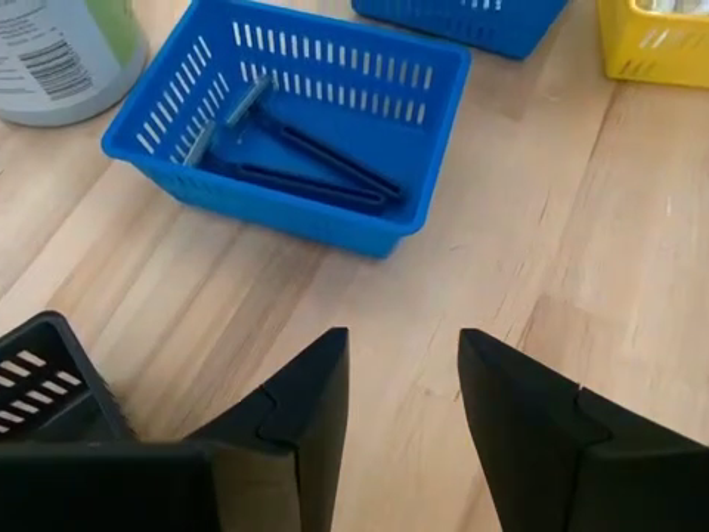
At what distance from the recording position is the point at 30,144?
292 millimetres

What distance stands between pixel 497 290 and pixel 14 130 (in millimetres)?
304

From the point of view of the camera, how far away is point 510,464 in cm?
7.7

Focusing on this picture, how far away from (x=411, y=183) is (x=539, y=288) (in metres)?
0.09

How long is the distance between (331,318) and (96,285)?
0.413ft

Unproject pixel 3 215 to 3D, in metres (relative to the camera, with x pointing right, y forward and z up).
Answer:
(-0.198, 0.272, 0.029)

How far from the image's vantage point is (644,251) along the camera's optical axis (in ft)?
0.85

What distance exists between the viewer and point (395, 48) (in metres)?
0.25

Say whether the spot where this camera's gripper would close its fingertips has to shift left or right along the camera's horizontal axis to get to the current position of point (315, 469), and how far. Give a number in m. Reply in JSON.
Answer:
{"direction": "left", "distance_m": 0.018}

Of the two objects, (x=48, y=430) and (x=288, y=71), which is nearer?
(x=48, y=430)

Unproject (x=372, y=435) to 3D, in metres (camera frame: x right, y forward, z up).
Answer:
(0.009, 0.221, -0.079)

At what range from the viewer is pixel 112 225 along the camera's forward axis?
268 millimetres

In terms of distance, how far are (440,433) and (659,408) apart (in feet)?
0.35

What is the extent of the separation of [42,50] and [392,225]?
0.21 metres

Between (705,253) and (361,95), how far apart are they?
21.2cm

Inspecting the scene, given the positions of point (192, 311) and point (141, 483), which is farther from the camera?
point (192, 311)

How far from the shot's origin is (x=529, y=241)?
261mm

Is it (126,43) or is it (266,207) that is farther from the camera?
(126,43)

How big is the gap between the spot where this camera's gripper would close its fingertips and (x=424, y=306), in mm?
140

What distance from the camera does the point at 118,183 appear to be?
27.9 cm

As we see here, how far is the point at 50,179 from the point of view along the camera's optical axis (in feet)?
0.92

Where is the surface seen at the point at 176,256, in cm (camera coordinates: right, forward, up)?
(-9.6, 26.0, 0.5)

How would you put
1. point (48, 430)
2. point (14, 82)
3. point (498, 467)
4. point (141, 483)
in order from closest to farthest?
point (141, 483), point (498, 467), point (48, 430), point (14, 82)

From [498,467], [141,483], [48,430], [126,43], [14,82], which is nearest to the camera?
[141,483]

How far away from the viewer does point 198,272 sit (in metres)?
0.26

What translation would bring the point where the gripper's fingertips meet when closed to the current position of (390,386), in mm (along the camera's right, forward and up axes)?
(5, 121, -38)

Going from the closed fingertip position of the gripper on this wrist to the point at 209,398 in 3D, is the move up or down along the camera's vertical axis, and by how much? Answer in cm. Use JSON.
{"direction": "down", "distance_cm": 4.3}
